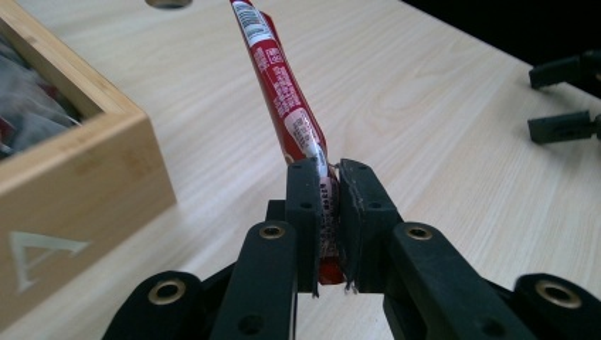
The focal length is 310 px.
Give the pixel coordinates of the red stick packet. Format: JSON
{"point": [282, 92]}
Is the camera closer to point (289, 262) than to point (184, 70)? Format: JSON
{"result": true}
